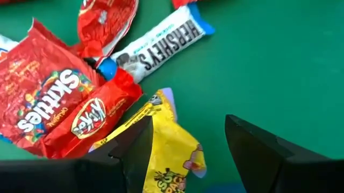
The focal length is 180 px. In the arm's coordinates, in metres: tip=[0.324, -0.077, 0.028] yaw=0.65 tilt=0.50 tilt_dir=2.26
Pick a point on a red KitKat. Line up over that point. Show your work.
Red KitKat: pixel (88, 121)
Going straight down, the gripper lands at: (185, 124)
Gap right in the image ≈ -0.069 m
Gap up in the image ≈ 0.003 m
Image right, in the arm's axes = (cos(yaw), sin(yaw)) = (cos(0.65), sin(0.65)) = (0.796, 0.605)
Image up, in the arm's axes = (-sin(yaw), cos(yaw)) = (-0.605, 0.796)
Move = gap right · image right + gap up · image up = -0.069 · (0.796, 0.605) + 0.003 · (-0.605, 0.796) = (-0.057, -0.039) m
Goal = tip + move = (0.324, -0.077) + (-0.057, -0.039) = (0.267, -0.116) m
Distance to move = √((-0.057)² + (-0.039)²) = 0.069 m
Lined up before moving (within 0.02 m)? 0.069 ≥ 0.02, so no
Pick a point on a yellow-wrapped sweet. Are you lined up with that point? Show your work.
Yellow-wrapped sweet: pixel (166, 153)
Going straight down, the gripper lands at: (185, 124)
Gap right in the image ≈ -0.014 m
Gap up in the image ≈ -0.016 m
Image right, in the arm's axes = (cos(yaw), sin(yaw)) = (cos(0.65), sin(0.65)) = (0.796, 0.605)
Image up, in the arm's axes = (-sin(yaw), cos(yaw)) = (-0.605, 0.796)
Move = gap right · image right + gap up · image up = -0.014 · (0.796, 0.605) + (-0.016) · (-0.605, 0.796) = (-0.001, -0.021) m
Goal = tip + move = (0.324, -0.077) + (-0.001, -0.021) = (0.323, -0.098) m
Distance to move = √((-0.001)² + (-0.021)²) = 0.021 m
Lined up (within 0.02 m)? 0.021 ≥ 0.02, so no
